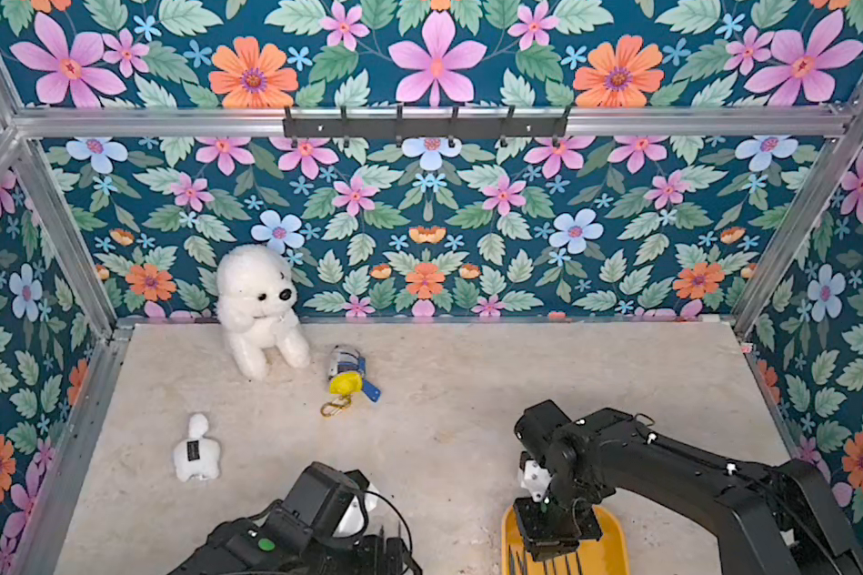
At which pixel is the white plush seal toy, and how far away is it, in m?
(256, 293), 1.032 m
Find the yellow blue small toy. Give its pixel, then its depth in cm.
(345, 371), 109.9 cm
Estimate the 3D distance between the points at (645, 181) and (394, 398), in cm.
52.9
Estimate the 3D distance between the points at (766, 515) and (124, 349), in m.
1.05
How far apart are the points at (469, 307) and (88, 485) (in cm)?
71.6
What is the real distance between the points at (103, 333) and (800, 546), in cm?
115.3
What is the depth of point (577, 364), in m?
1.18
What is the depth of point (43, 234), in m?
1.07
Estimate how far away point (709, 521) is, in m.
0.56
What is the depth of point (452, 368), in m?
1.16
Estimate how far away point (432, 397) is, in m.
1.12
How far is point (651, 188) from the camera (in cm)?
105.9
